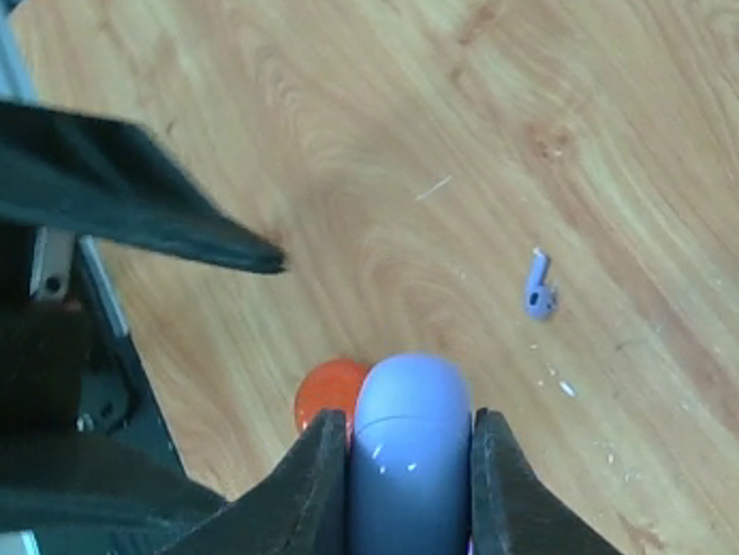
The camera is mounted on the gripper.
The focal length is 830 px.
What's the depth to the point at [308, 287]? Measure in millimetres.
473 millimetres

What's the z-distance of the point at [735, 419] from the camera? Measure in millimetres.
336 millimetres

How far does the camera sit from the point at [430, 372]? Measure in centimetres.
13.7 centimetres

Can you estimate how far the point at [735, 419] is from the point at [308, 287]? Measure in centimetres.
23.9 centimetres

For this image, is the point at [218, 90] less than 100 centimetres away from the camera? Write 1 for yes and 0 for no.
1

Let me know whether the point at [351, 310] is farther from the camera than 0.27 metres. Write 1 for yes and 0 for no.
1

